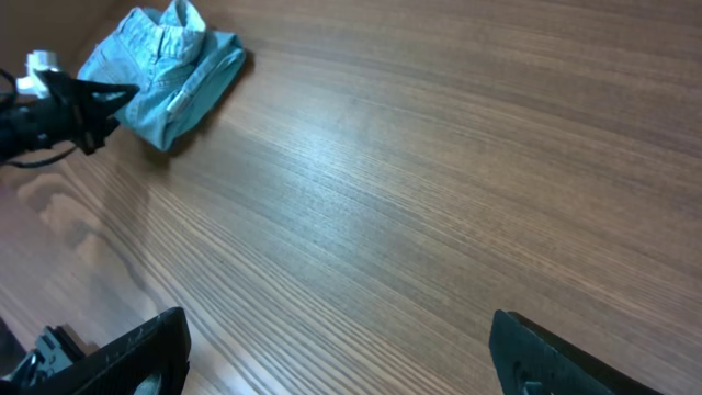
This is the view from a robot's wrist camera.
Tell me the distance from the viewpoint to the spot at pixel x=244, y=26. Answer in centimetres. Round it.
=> approximately 56 centimeters
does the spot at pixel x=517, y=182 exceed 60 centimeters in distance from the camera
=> no
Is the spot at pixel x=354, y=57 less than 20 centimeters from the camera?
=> no
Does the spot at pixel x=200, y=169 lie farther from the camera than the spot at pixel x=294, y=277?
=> yes
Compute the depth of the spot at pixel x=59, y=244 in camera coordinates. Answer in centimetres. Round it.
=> approximately 54 centimeters
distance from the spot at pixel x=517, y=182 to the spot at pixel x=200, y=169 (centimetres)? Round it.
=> approximately 40 centimeters
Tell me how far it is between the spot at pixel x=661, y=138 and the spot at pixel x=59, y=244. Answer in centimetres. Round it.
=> approximately 77 centimeters
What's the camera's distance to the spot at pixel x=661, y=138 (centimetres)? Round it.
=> approximately 32 centimeters
